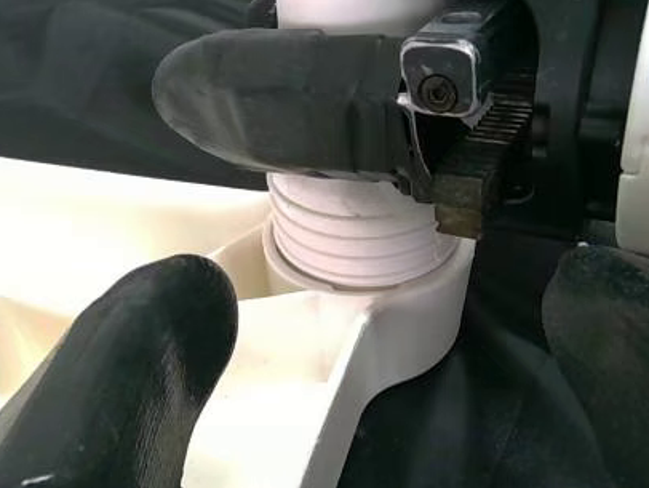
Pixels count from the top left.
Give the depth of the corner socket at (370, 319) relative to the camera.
16.2 cm, roughly.
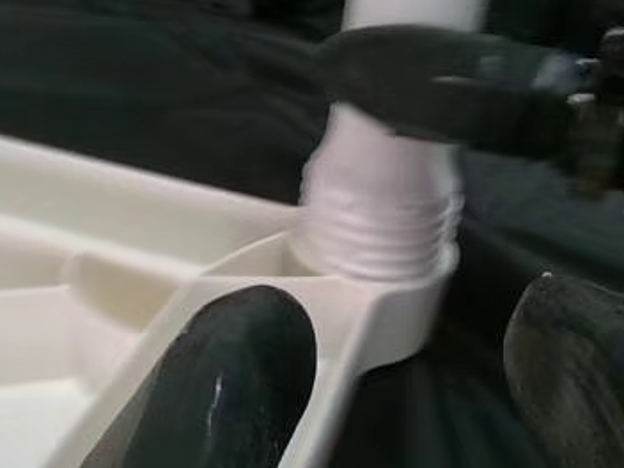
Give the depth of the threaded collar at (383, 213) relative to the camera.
22.5 cm, roughly.
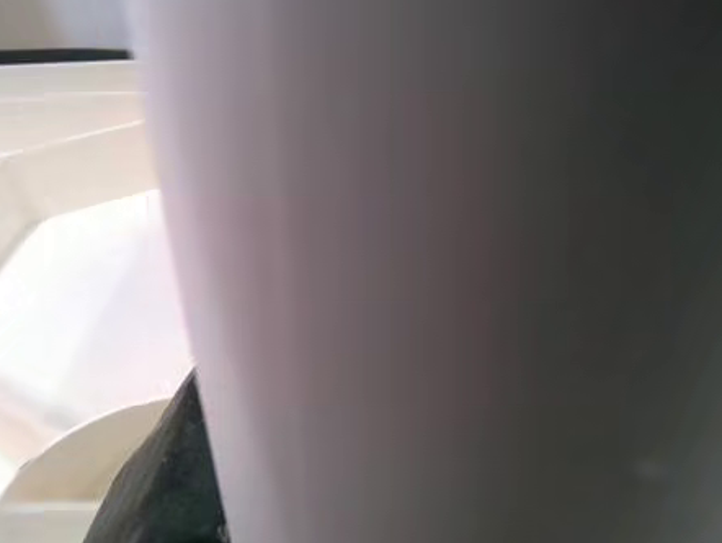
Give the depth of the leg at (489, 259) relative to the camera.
4.9 cm, roughly.
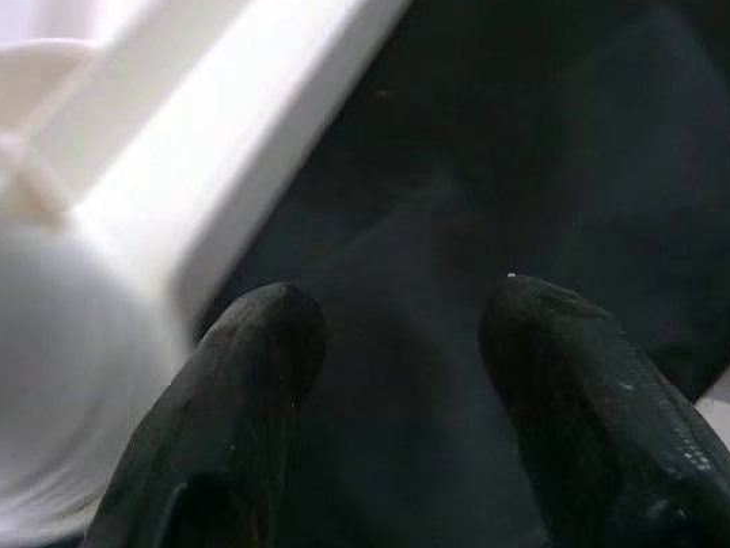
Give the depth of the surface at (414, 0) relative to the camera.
20.0 cm, roughly.
